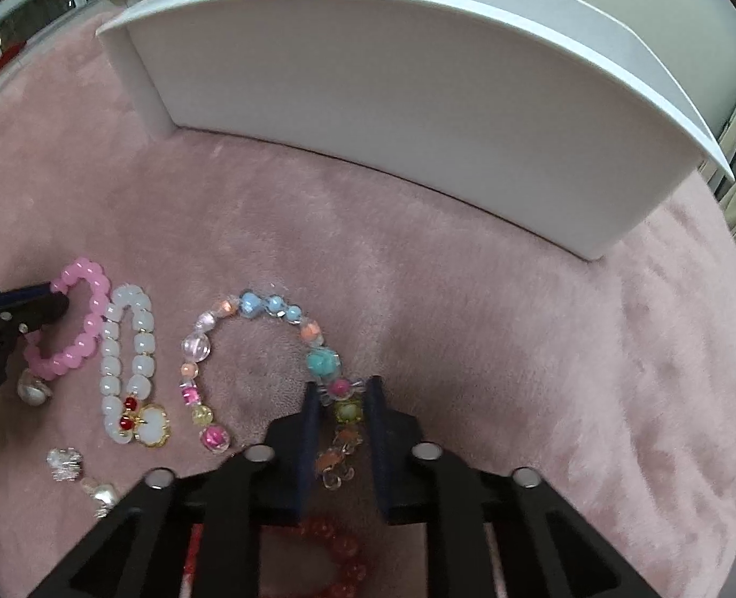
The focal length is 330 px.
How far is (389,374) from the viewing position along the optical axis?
0.115 m

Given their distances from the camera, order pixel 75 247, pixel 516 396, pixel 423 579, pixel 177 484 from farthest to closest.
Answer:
pixel 75 247 > pixel 516 396 > pixel 423 579 > pixel 177 484

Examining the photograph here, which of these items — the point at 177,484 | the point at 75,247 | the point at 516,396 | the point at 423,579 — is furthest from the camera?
the point at 75,247

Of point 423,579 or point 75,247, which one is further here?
point 75,247

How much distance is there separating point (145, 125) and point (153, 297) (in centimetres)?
13.7

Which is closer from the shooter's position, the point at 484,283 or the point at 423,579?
the point at 423,579

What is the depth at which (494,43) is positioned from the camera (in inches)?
2.81

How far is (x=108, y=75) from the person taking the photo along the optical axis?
20.7 cm

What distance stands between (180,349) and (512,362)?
0.433ft

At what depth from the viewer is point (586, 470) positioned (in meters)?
0.101

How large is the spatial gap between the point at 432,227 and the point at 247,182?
90 millimetres

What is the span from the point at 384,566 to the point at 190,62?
236 mm

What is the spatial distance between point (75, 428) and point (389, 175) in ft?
0.655

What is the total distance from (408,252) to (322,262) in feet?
0.115

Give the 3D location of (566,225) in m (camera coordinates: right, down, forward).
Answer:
(0.092, -0.034, 0.129)

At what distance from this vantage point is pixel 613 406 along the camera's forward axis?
0.112 metres

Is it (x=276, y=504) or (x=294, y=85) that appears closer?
(x=276, y=504)

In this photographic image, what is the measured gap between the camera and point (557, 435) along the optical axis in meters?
0.107

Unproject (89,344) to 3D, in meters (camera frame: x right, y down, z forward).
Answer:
(-0.138, 0.022, 0.119)

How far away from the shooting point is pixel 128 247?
136mm

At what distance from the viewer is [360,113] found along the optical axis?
0.408 ft

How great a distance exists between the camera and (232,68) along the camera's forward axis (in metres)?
0.117

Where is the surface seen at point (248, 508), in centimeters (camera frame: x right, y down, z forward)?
(-2.4, 4.4, 5.5)
